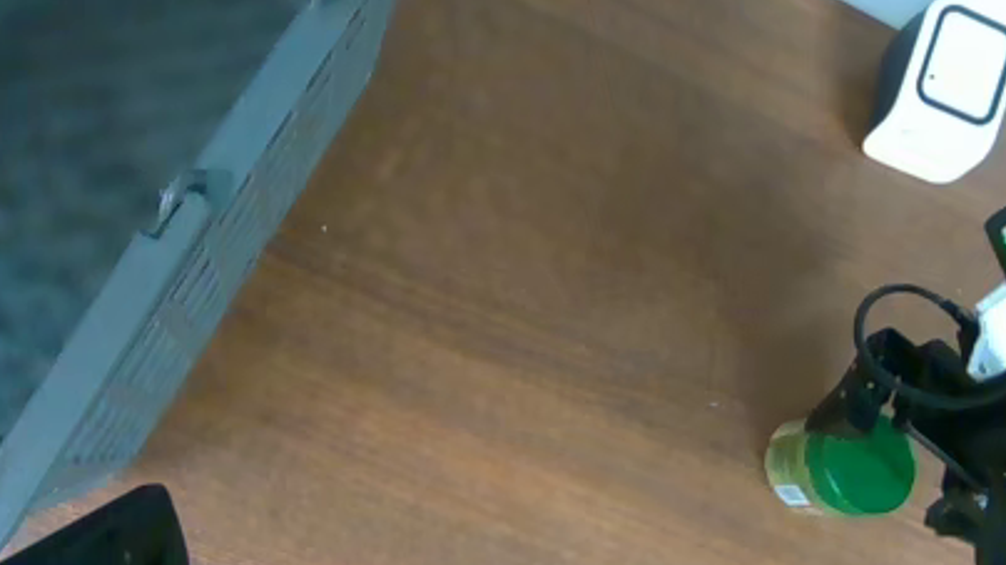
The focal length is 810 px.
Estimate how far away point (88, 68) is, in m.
0.521
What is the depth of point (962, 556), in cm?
59.9
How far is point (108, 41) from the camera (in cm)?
53.1
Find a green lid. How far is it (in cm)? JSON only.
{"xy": [865, 466], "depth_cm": 47.3}
